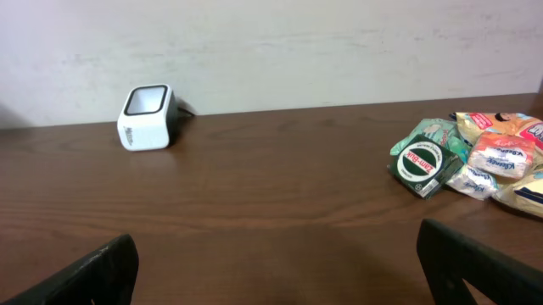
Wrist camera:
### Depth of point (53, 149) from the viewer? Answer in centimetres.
53.8 cm.

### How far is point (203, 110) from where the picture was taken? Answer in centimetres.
62.0 cm.

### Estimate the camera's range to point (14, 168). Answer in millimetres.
488 mm.

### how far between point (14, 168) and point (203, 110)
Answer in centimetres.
35.6 cm.

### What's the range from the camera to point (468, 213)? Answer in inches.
12.4 in.

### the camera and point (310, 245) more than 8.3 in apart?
Yes.

